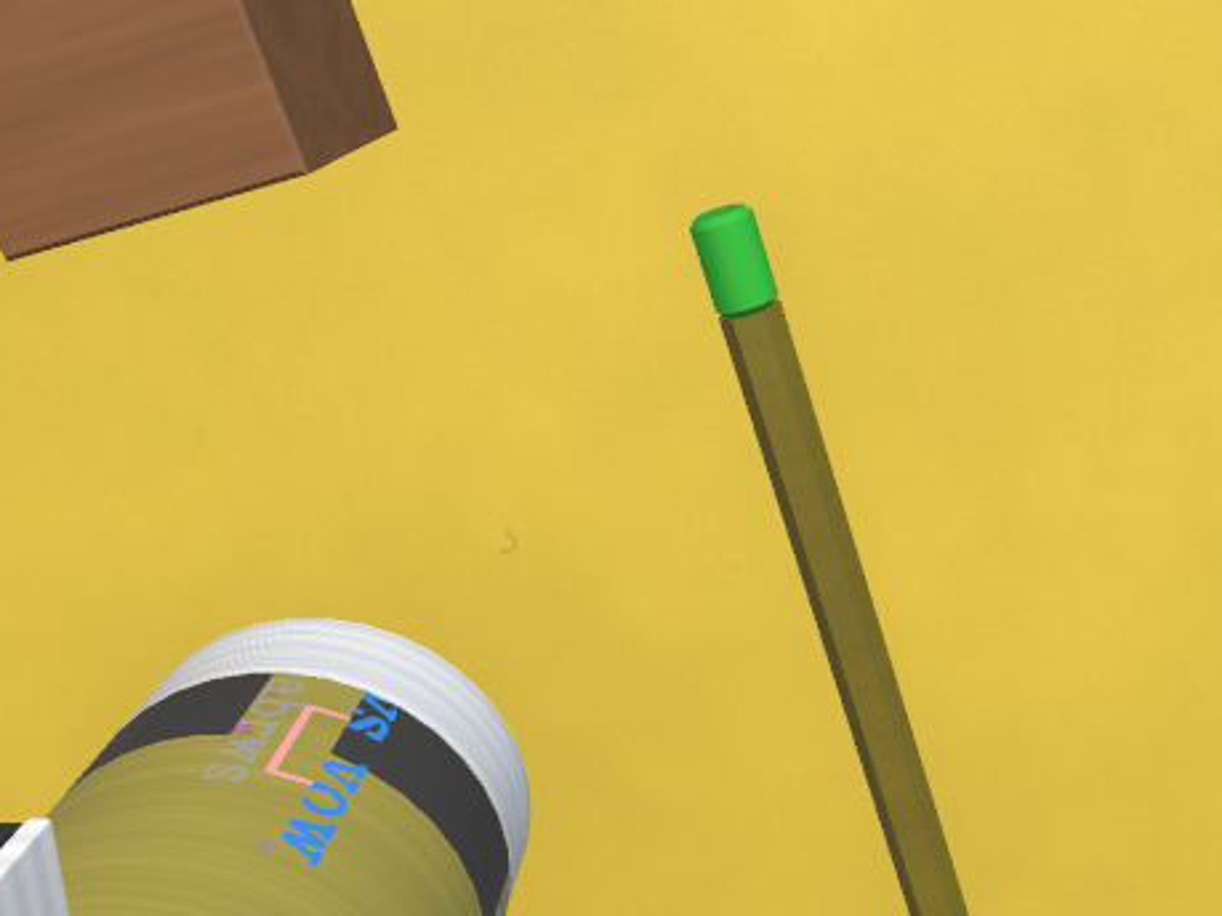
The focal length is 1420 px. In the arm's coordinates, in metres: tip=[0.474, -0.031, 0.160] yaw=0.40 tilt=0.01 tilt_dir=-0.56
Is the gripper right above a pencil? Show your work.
Pencil: at (837, 589)
Spot straight below the gripper: (749, 435)
Offset right in the picture ≈ 0.011 m
Offset up in the picture ≈ -0.019 m
Picture right, in the arm's axes = (cos(yaw), sin(yaw)) = (cos(0.40), sin(0.40)) = (0.921, 0.389)
Picture up, in the arm's axes = (-sin(yaw), cos(yaw)) = (-0.389, 0.921)
Move = offset right × picture right + offset up × picture up = 0.011 × (0.921, 0.389) + (-0.019) × (-0.389, 0.921) = (0.018, -0.013) m
Target = tip + move = (0.474, -0.031) + (0.018, -0.013) = (0.492, -0.044) m
Distance to move = √(0.018² + (-0.013)²) = 0.022 m
Lined up (within 0.02 m)? 0.022 ≥ 0.02, so no
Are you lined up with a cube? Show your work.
Cube: at (134, 38)
Spot straight below the gripper: (749, 435)
Offset right in the picture ≈ -0.058 m
Offset up in the picture ≈ 0.055 m
Picture right, in the arm's axes = (cos(yaw), sin(yaw)) = (cos(0.40), sin(0.40)) = (0.921, 0.389)
Picture up, in the arm's axes = (-sin(yaw), cos(yaw)) = (-0.389, 0.921)
Move = offset right × picture right + offset up × picture up = -0.058 × (0.921, 0.389) + 0.055 × (-0.389, 0.921) = (-0.075, 0.028) m
Target = tip + move = (0.474, -0.031) + (-0.075, 0.028) = (0.399, -0.003) m
Distance to move = √((-0.075)² + 0.028²) = 0.080 m
Lined up (within 0.02 m)? 0.080 ≥ 0.02, so no
